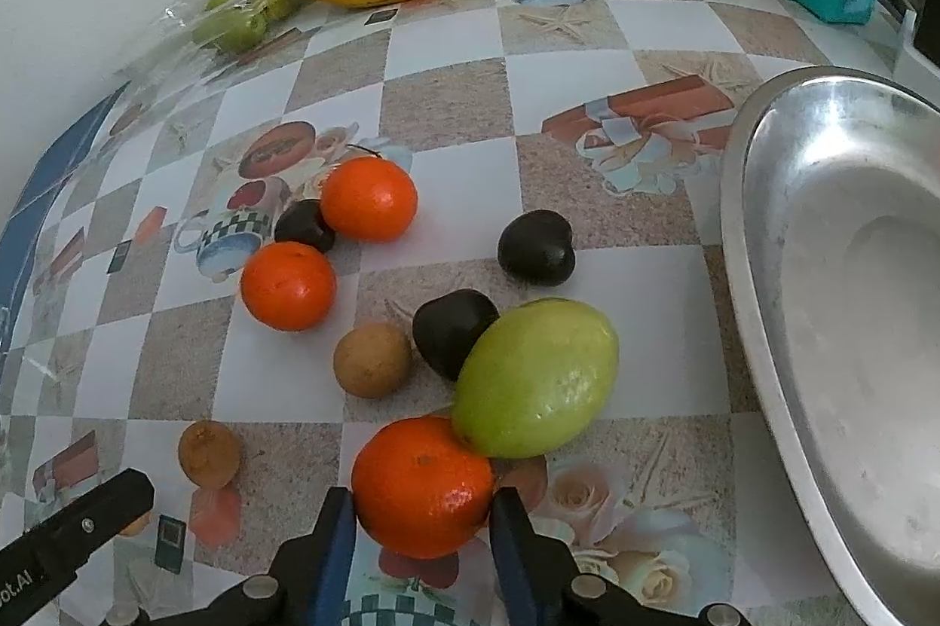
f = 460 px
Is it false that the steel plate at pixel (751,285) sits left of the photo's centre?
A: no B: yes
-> B: yes
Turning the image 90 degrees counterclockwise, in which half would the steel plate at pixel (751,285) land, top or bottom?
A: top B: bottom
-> A: top
